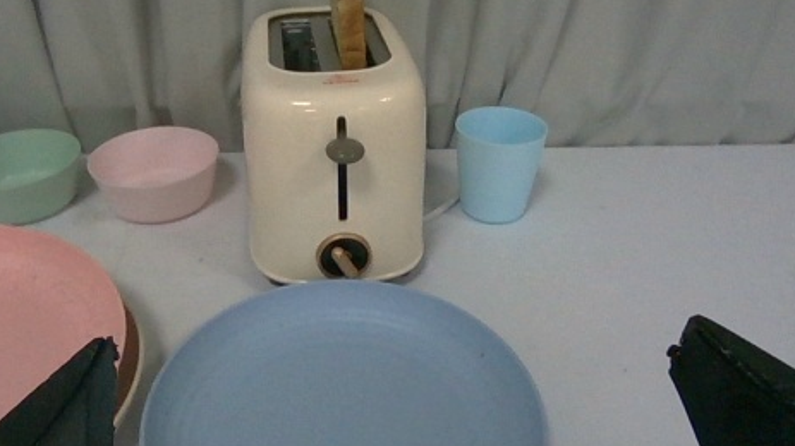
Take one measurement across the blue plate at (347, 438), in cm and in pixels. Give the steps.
Real size ~ 22.1 cm
Edge pixels: (141, 435), (546, 435)
Apparent size = 546 - 141 = 405 px
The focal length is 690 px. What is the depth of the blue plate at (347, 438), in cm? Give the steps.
Depth = focal length * real size / apparent size = 690 * 22.1 / 405 = 37.7 cm
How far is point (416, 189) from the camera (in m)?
0.485
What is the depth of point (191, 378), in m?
0.418
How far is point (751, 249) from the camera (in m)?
0.552
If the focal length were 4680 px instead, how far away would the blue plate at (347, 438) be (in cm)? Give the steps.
Depth = focal length * real size / apparent size = 4680 * 22.1 / 405 = 255.4 cm
